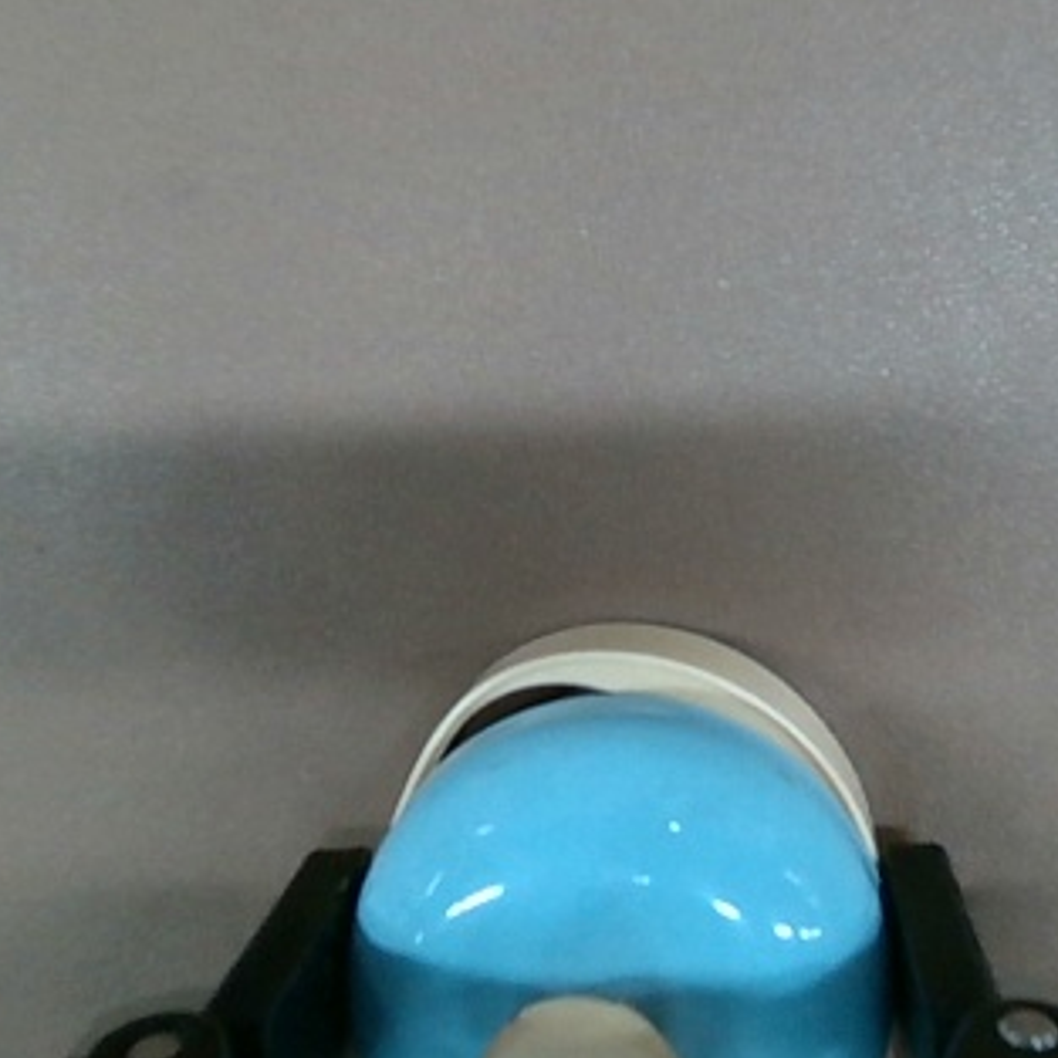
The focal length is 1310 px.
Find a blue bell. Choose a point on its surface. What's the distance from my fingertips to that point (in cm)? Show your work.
Where the fingertips would meet: pixel (625, 904), depth ~ 16.4 cm
Blue bell: pixel (620, 1015), depth ~ 11.4 cm
Forward = object depth - fingertip depth = 11.4 - 16.4 = -5.0 cm
Right of the fingertips ~ 0.3 cm
Down from the fingertips ~ -0.8 cm
Total distance = sqrt(forward**2 + right**2 + down**2) = sqrt((-5.0)**2 + 0.3**2 + (-0.8)**2) = 5.1 cm
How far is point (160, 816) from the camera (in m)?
0.160
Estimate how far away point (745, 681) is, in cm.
14.7
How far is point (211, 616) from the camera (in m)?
0.159
